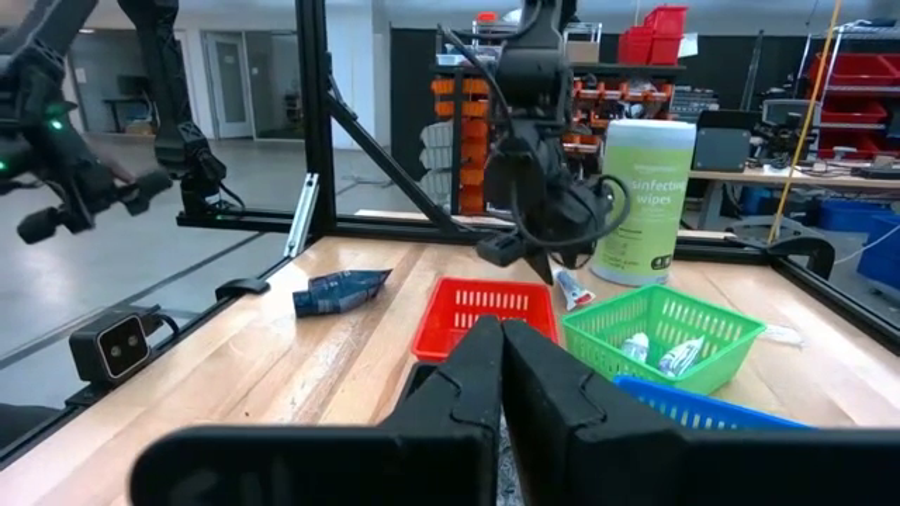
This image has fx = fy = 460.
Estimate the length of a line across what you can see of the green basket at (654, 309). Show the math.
Physical size ≈ 16.0 cm
Edges: (562, 321), (747, 349)
Size in the image = √((747 - 562)² + (349 - 321)²) = 187 px
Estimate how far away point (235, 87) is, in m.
4.610
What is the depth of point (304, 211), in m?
0.752
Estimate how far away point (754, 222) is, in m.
3.434
